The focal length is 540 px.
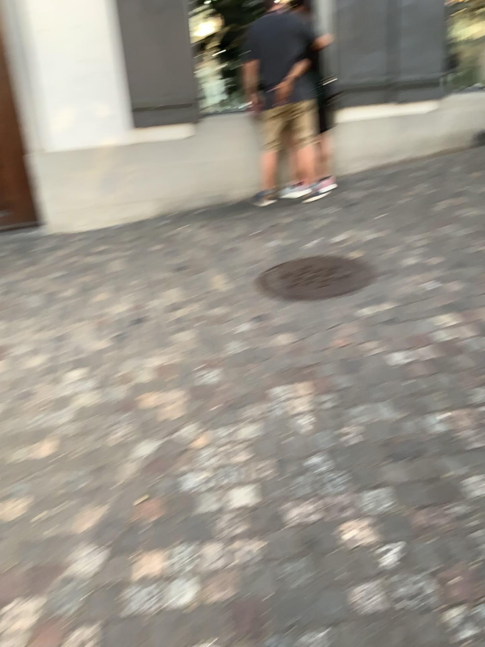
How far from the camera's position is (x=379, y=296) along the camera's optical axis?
3.00 meters

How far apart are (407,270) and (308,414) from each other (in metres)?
1.49

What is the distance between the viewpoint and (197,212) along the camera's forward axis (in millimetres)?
4969

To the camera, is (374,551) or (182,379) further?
(182,379)

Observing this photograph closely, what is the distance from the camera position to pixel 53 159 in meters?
4.59

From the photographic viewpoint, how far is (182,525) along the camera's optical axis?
5.53 feet

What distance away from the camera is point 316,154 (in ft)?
15.9

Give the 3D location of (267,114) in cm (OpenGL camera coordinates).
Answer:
(21, 178, -464)

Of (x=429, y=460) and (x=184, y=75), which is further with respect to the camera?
(x=184, y=75)

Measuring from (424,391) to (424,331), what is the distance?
49cm

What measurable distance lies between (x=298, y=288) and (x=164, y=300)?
0.81 meters

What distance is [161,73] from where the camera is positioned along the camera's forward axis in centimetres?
460

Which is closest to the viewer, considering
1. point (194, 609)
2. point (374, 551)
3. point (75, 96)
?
point (194, 609)

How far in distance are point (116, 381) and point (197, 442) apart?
0.62 meters

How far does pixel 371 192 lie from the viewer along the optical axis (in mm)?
4914

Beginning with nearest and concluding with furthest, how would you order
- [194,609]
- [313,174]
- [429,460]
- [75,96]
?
[194,609] → [429,460] → [75,96] → [313,174]

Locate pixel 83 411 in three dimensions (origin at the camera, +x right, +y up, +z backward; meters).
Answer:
(-0.67, -0.38, -2.28)

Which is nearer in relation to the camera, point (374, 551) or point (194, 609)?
point (194, 609)

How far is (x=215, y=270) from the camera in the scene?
3.62 meters

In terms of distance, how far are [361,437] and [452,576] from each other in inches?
23.9

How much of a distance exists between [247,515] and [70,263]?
2.86m

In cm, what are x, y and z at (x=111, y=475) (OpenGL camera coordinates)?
(-47, -54, -191)

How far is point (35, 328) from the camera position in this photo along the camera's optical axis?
3057 mm
